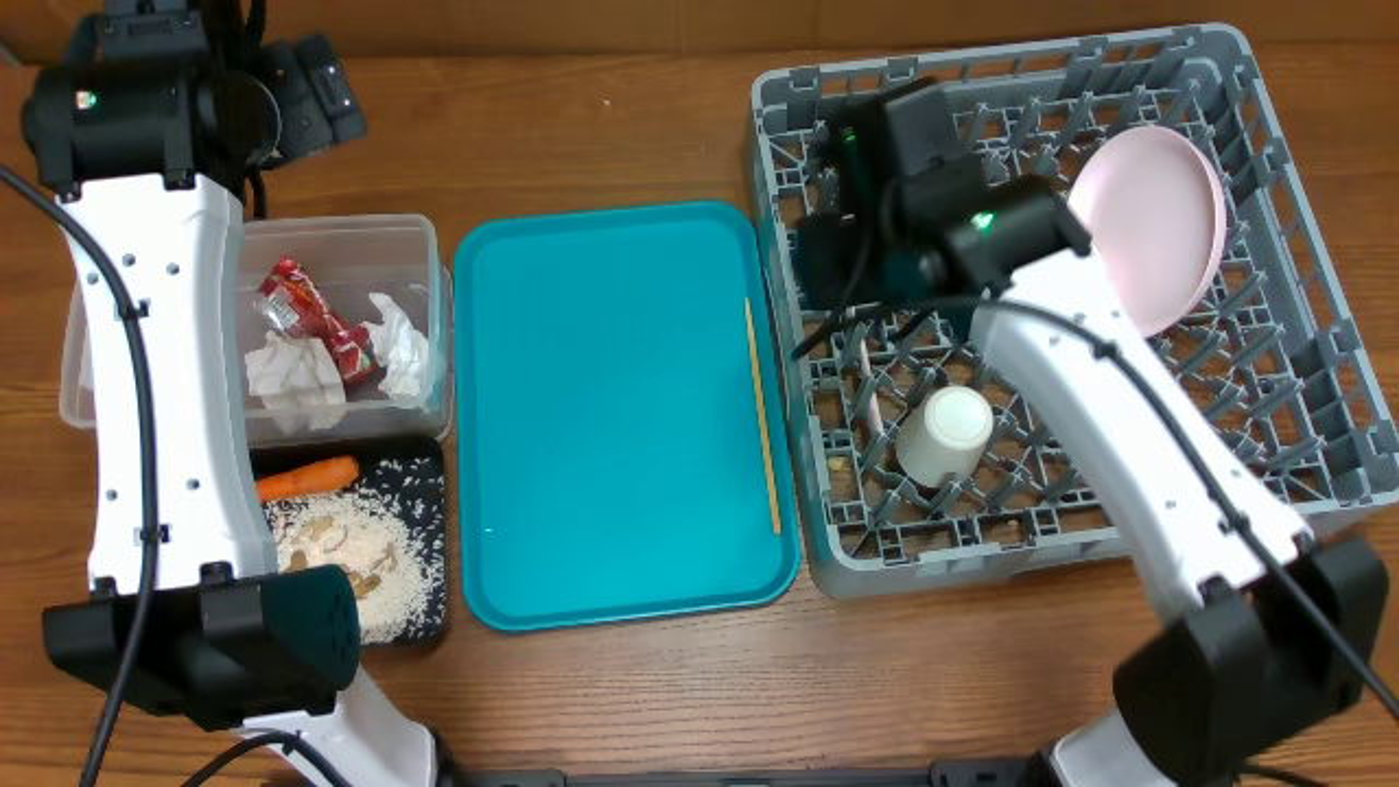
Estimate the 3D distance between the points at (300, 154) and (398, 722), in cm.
36.6
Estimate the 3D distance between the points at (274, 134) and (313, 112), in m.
0.05
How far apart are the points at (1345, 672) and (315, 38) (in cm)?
66.4
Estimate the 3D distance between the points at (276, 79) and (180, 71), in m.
0.18
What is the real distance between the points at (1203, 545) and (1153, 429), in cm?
5.7
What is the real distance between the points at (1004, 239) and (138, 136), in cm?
41.0
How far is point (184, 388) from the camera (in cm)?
42.1
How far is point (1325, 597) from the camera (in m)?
0.45
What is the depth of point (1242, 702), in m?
0.44
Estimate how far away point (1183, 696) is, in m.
0.44
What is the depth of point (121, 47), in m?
0.48
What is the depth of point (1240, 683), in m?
0.43
